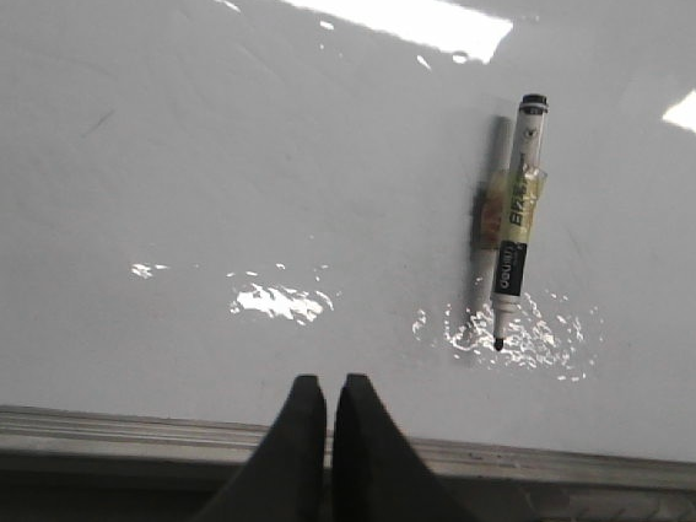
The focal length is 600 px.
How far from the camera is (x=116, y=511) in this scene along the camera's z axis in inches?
10.52

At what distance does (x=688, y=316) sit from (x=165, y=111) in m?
0.335

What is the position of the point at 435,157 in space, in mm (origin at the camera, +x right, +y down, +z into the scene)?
(46, -55, 322)

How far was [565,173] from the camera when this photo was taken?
35.1 centimetres

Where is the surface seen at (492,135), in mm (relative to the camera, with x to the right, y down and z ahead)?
(80, -69, 335)

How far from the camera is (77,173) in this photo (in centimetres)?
25.4

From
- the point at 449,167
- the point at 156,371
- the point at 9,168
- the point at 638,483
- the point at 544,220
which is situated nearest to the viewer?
the point at 9,168

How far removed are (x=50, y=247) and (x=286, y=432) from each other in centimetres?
20.0

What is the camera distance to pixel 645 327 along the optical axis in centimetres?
37.7

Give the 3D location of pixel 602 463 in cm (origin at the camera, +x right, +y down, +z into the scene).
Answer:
(15.0, 11.9, 36.7)

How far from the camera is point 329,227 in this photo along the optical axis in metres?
0.300

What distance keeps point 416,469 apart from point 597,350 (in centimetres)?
31.4

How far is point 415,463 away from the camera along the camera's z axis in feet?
0.274

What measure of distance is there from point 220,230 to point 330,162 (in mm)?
65

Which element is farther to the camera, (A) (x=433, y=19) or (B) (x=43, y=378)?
(A) (x=433, y=19)

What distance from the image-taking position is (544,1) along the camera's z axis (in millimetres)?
340

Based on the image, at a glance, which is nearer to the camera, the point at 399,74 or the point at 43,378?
the point at 43,378

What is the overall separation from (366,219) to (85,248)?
13.3 centimetres

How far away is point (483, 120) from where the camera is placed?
332mm

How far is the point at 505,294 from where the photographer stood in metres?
0.313

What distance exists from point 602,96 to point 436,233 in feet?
0.441

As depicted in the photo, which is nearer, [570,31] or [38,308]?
[38,308]

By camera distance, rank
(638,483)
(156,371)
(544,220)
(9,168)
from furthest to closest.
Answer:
1. (638,483)
2. (544,220)
3. (156,371)
4. (9,168)
